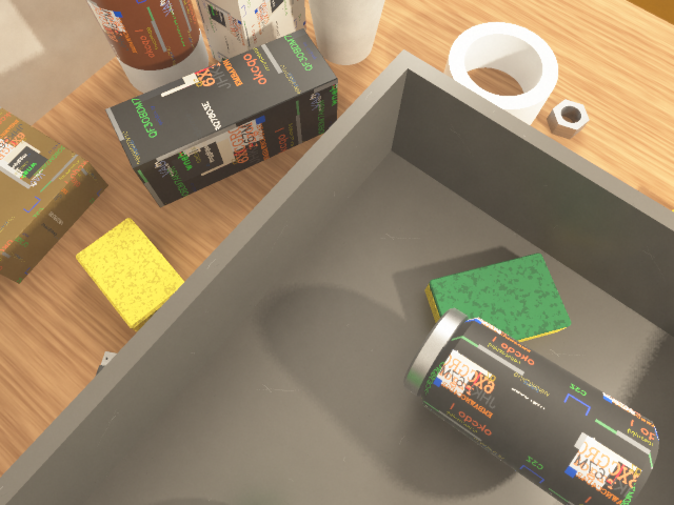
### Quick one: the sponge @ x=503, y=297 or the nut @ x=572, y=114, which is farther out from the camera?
The nut.

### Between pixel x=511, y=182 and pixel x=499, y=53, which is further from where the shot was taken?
Pixel x=499, y=53.

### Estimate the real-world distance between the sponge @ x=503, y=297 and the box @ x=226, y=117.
279mm.

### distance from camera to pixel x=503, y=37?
506mm.

